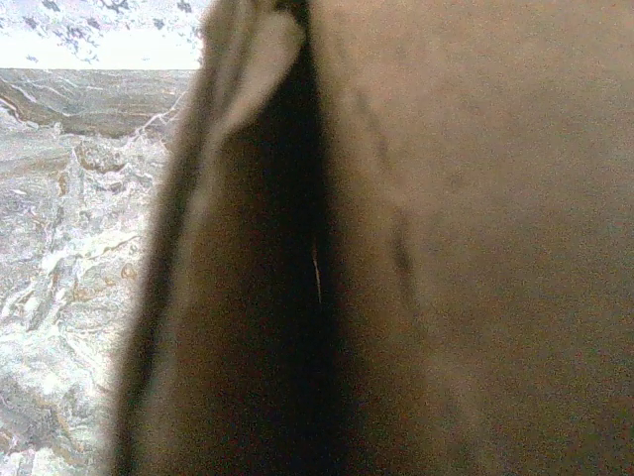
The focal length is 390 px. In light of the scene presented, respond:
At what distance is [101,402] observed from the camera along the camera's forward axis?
0.321 meters

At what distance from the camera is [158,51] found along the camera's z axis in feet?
1.291

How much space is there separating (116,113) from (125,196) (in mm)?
95

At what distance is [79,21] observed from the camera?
355 millimetres

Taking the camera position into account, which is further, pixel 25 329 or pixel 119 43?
pixel 119 43

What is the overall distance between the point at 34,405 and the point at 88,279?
0.109 m

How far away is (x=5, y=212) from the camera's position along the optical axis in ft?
1.198

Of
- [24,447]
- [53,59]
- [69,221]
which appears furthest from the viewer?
[53,59]

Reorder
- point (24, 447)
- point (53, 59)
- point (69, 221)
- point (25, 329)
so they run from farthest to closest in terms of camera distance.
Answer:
1. point (53, 59)
2. point (69, 221)
3. point (25, 329)
4. point (24, 447)

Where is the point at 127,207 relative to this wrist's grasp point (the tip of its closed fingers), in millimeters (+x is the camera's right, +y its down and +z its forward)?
(-188, -65, 278)

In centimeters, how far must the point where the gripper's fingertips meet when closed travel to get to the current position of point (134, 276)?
31.3

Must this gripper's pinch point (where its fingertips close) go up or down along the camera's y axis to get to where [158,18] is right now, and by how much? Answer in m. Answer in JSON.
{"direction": "up", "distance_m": 0.239}

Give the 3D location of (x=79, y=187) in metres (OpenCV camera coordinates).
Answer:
(-0.236, -0.049, 0.375)

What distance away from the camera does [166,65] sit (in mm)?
413

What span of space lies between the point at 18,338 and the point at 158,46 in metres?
0.301

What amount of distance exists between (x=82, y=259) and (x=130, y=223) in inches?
2.07

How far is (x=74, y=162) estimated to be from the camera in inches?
15.06

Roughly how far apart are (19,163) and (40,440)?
25.8cm

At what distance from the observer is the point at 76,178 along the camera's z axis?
0.378 metres

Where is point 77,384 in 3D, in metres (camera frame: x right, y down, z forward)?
(-0.206, 0.123, 0.324)

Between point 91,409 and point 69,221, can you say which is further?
point 69,221

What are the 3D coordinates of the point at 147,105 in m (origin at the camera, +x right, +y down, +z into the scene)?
(-0.183, -0.139, 0.404)

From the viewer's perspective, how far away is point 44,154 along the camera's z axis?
1.258ft

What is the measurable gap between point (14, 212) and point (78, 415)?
0.199 meters

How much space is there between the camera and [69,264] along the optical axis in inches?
13.92

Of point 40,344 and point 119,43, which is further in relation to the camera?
point 119,43
